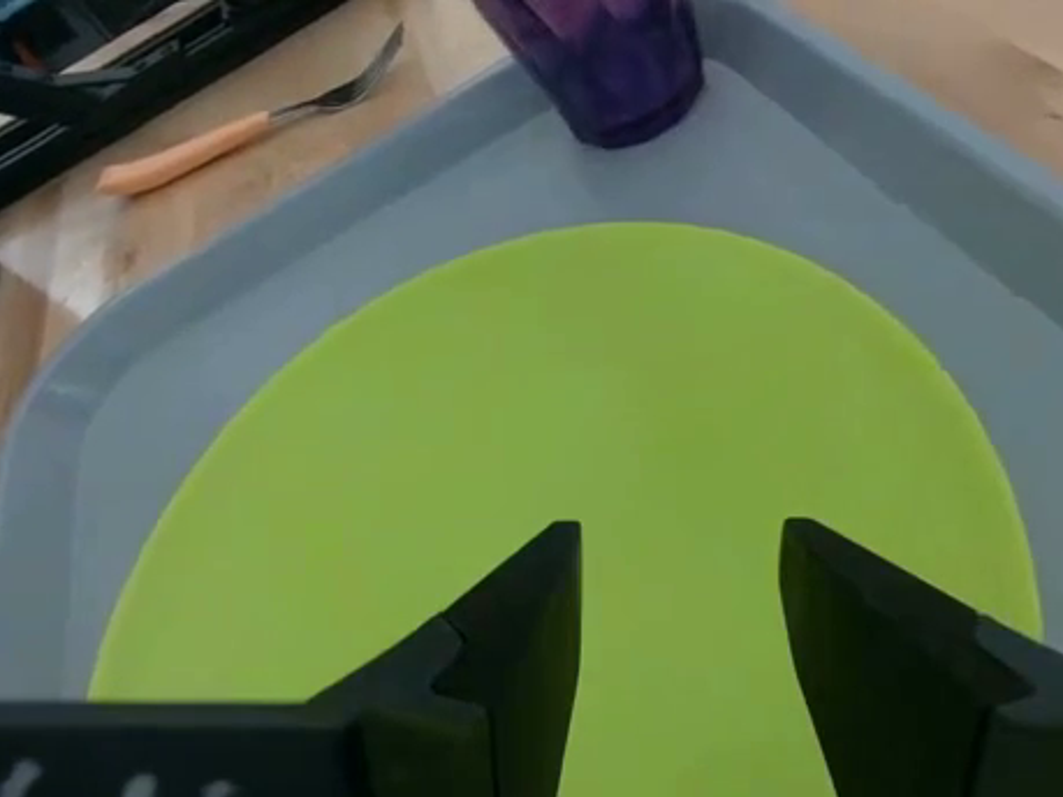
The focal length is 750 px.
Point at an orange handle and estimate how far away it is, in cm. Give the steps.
Position in the image: (130, 177)
Edge pixels: (98, 189), (270, 126)
Span in pixels = sqrt((270 - 98)**2 + (189 - 126)**2) = 183 px
True span ~ 10.8 cm
Depth = focal length * true span / span in pixels = 750 * 10.8 / 183 = 44.3 cm
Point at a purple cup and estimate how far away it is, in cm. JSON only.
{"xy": [605, 49], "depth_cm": 25.7}
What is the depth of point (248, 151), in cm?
41.6
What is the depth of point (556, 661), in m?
0.08
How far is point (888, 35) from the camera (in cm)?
28.3
